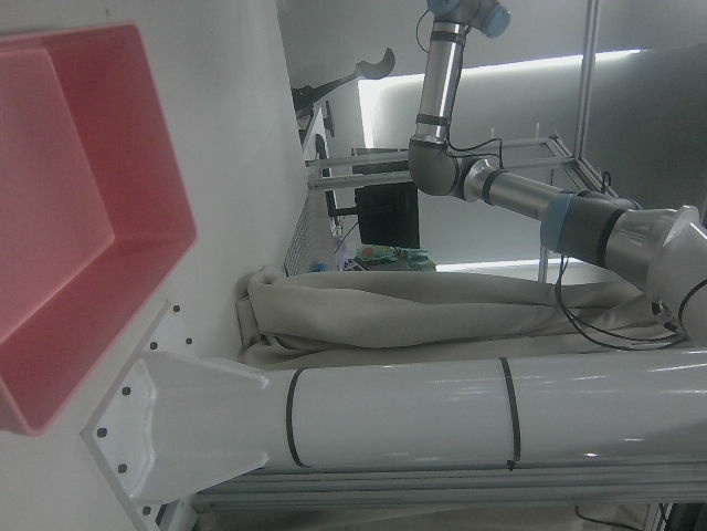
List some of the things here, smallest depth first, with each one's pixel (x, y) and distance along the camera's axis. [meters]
1. pink plastic bin: [95, 214], 0.577 m
2. beige cloth: [336, 319], 0.977 m

